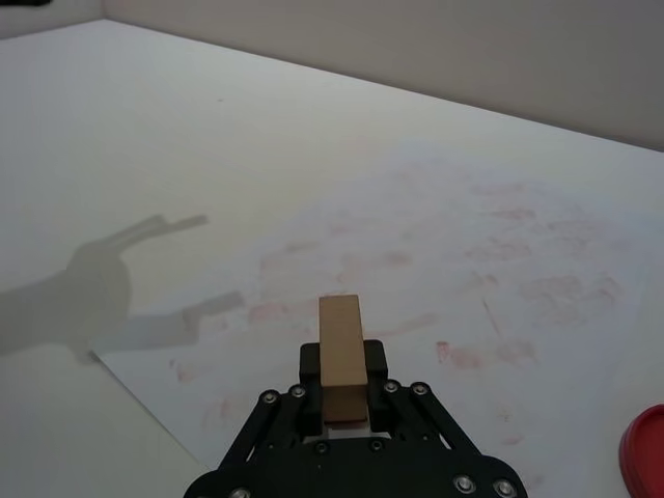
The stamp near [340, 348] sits 0.167 metres from the camera.
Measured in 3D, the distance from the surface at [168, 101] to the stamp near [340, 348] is 0.384 metres.
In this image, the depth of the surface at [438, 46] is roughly 0.412 metres.
